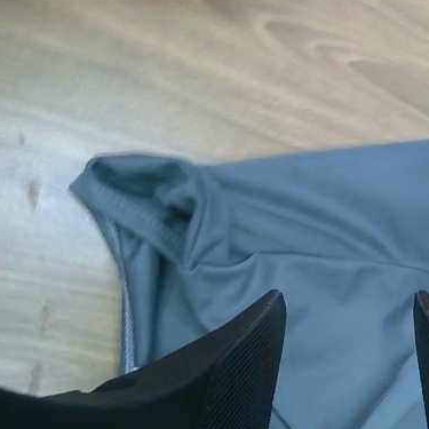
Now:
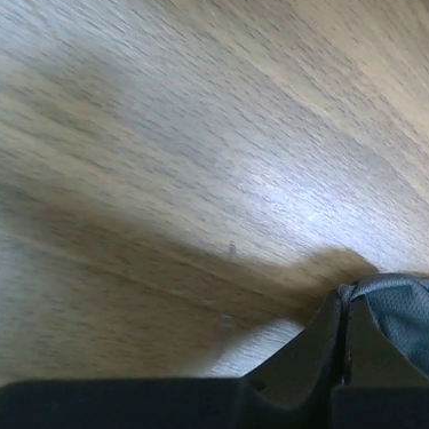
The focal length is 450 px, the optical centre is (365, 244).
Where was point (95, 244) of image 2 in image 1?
out of view
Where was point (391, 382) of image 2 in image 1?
on the gripper
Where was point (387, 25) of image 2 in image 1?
out of view
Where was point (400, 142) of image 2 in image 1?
[134, 56]
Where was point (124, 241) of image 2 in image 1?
out of view
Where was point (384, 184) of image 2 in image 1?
[132, 85]
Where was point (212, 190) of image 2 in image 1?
out of view
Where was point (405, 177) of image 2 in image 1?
[148, 78]
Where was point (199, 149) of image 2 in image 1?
out of view
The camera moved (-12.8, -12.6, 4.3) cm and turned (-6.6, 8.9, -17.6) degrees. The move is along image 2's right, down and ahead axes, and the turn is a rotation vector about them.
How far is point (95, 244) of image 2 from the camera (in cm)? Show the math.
Same point in image 1: out of view, so can't triangulate
Depth ~ 11.1 cm
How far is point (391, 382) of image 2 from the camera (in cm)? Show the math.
Same point in image 1: it moves with the camera, so can't triangulate
Depth ~ 7.7 cm
